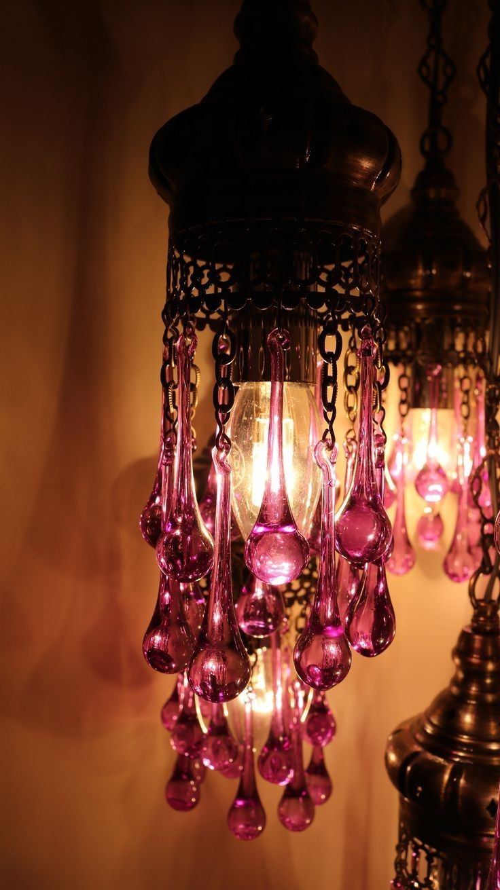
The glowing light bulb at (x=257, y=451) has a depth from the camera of 45 cm.
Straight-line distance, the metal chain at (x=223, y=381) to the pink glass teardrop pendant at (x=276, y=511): 5 cm.
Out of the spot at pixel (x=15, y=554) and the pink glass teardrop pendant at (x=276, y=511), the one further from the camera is the spot at pixel (x=15, y=554).
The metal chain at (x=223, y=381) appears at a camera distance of 41 cm.
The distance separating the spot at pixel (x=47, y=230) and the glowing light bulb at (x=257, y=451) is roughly 18 cm.
